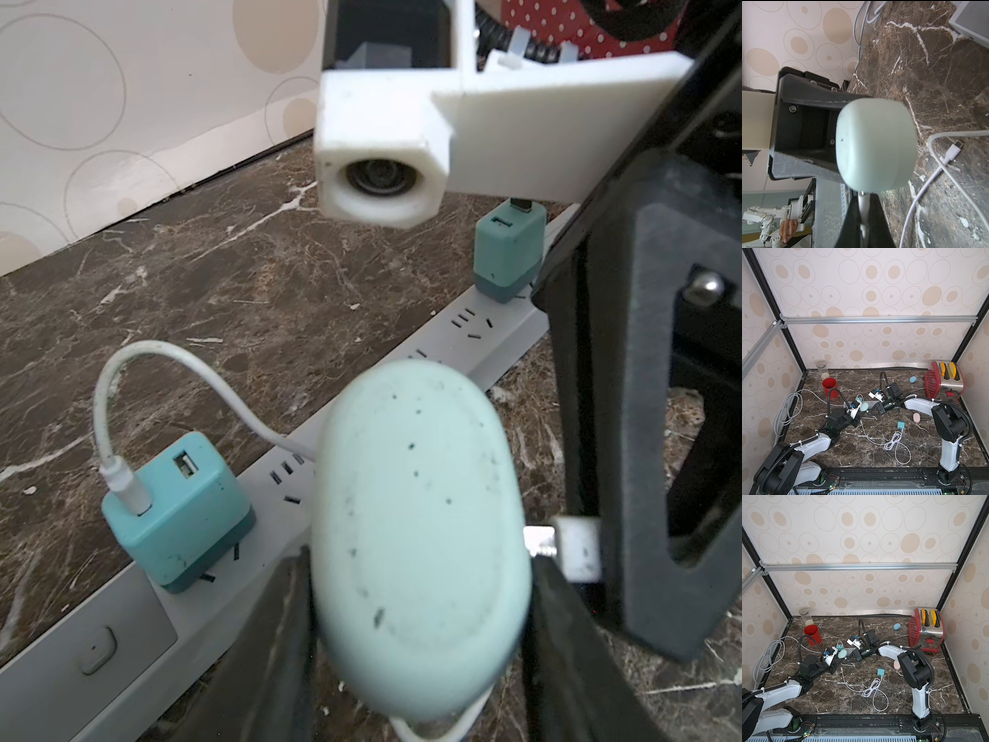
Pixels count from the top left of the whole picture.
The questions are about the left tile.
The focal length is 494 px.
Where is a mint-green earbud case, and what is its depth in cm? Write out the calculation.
Pixel: (419, 501)
Endpoints: (311, 554), (521, 528)
Span in the image = √((521 − 311)² + (554 − 528)²) = 212 px
True span ≈ 3.6 cm
Depth = focal length × true span ÷ span in the image = 494 × 3.6 ÷ 212 = 8.4 cm
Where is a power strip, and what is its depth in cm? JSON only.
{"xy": [84, 646], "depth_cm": 18.3}
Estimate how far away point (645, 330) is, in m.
0.099
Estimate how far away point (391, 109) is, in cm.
11.2
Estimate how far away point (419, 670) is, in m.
0.073
